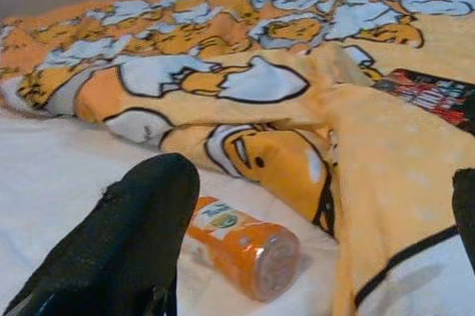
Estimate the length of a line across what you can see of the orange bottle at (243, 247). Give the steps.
Actual span ≈ 4.8 cm
Endpoints: (229, 282), (256, 219)
Apparent span = √((256 - 229)² + (282 - 219)²) = 69 px
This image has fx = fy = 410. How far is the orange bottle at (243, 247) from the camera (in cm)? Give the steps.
Distance from the camera = focal length · actual span / apparent span = 410 · 4.8 / 69 = 28.5 cm
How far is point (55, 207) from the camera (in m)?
0.433
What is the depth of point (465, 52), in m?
0.578
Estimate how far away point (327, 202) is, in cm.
35.8
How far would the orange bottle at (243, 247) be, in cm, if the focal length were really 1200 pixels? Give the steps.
Distance from the camera = focal length · actual span / apparent span = 1200 · 4.8 / 69 = 83.5 cm
